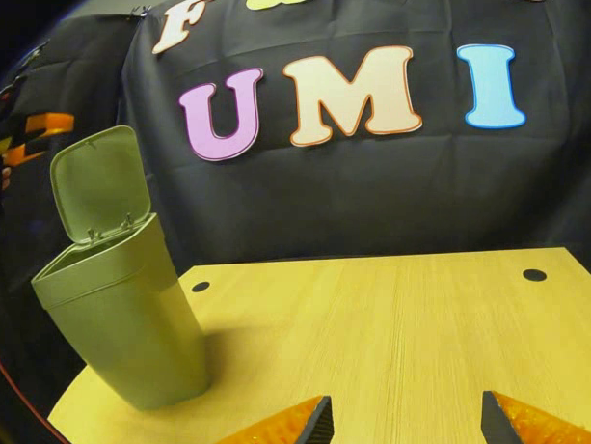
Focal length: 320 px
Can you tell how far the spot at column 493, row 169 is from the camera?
698 millimetres
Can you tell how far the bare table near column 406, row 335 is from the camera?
448 millimetres
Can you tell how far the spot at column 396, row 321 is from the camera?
488 millimetres
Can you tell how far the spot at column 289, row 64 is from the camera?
826 millimetres
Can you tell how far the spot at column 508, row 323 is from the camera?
400 millimetres
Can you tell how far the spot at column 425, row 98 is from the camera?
722 millimetres
